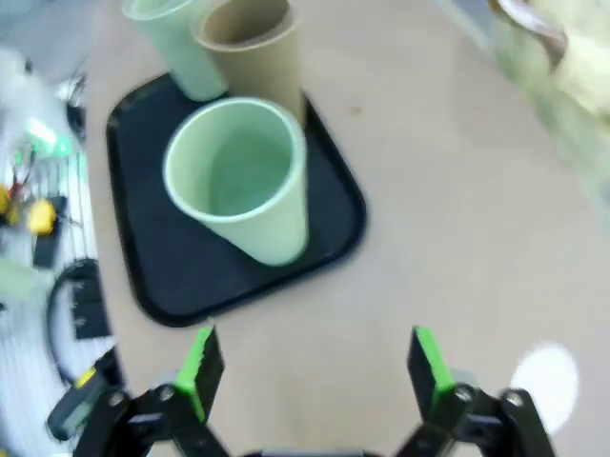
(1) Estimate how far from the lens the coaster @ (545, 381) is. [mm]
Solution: 286
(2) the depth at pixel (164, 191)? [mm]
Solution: 379
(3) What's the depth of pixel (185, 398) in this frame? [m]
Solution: 0.103
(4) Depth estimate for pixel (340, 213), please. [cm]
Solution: 35.0
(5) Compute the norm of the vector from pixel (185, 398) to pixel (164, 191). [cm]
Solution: 32.2
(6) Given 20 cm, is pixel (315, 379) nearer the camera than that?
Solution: No.
